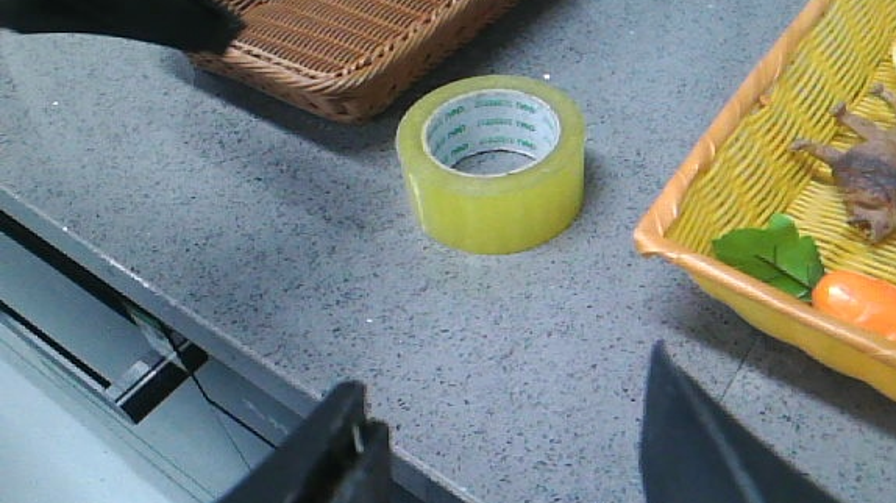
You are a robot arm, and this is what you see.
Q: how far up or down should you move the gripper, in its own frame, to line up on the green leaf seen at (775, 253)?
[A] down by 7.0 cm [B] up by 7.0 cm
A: [A] down by 7.0 cm
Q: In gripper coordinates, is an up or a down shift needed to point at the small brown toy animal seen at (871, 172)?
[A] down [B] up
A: [A] down
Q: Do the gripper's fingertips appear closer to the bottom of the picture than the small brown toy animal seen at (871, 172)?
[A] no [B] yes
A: [B] yes
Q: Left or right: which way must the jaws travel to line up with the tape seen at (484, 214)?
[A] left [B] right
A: [A] left
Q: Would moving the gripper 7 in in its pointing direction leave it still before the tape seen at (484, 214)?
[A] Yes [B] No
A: [A] Yes
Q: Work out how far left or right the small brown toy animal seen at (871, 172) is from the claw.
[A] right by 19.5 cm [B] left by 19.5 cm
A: [A] right by 19.5 cm
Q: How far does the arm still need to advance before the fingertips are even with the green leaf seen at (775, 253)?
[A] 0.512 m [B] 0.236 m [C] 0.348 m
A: [B] 0.236 m
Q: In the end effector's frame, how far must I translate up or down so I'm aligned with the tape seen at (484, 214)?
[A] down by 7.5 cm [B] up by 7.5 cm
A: [A] down by 7.5 cm
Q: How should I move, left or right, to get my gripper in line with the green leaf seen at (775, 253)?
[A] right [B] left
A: [A] right
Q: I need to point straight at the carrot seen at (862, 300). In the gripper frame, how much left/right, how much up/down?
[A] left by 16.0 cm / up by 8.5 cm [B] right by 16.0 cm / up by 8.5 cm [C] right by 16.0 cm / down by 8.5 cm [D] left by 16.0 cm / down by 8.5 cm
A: [C] right by 16.0 cm / down by 8.5 cm
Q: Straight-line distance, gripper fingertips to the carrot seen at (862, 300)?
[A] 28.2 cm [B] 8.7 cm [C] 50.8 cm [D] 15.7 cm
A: [A] 28.2 cm
